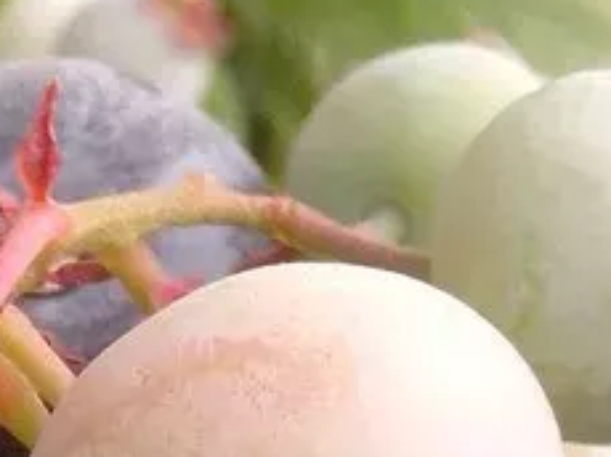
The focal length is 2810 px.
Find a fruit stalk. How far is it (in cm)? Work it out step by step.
Pixel: (227, 208)
Edges: (67, 208), (423, 256)
Apparent size = √((423 - 67)² + (256 - 208)²) = 359 px
Physical size ≈ 1.2 cm
Distance = focal length · physical size / apparent size = 2810 · 1.2 / 359 = 9.4 cm
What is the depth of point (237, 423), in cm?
8.0
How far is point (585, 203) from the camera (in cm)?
8.8
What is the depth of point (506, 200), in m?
0.090
